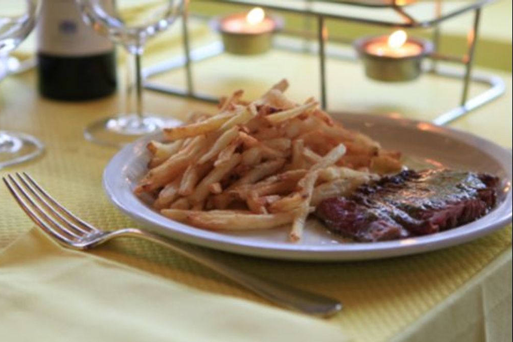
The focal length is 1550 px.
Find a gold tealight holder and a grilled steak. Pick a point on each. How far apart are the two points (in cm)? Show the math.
Gold tealight holder: pixel (393, 56), depth ≈ 124.0 cm
Grilled steak: pixel (410, 204), depth ≈ 92.2 cm
Difference across the image ≈ 11.5 cm
Depth difference = 124.0 - 92.2 = 31.8 cm
Distance = sqrt(difference across the image^2 + depth difference^2) = sqrt(11.5^2 + 31.8^2) = 33.8 cm
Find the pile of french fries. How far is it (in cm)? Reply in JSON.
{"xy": [259, 164], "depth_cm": 96.4}
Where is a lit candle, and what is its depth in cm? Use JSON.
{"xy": [394, 46], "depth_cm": 126.5}
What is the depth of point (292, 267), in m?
0.907
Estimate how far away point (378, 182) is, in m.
0.959
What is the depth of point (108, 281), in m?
0.870
